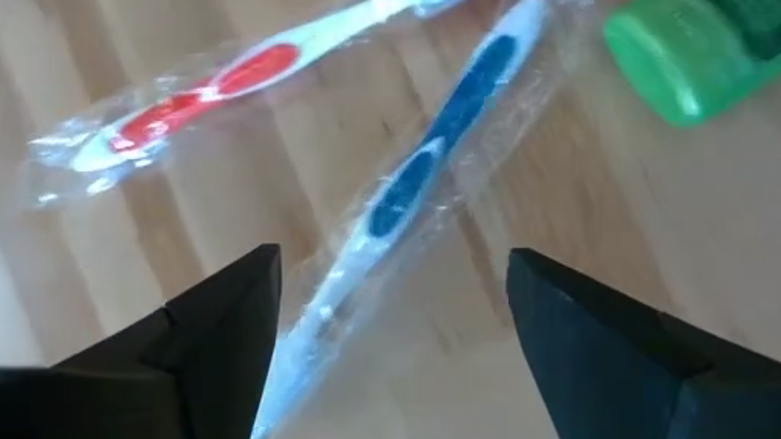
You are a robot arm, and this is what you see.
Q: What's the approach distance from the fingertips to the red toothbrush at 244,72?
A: Around 0.062 metres.
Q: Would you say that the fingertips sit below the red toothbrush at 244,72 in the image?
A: Yep.
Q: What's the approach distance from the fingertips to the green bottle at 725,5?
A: Around 0.031 metres.
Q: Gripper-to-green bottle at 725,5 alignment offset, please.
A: 0.080 metres to the right / 0.057 metres up.
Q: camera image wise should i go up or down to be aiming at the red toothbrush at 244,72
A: Up.
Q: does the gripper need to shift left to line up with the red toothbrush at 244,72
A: Yep.
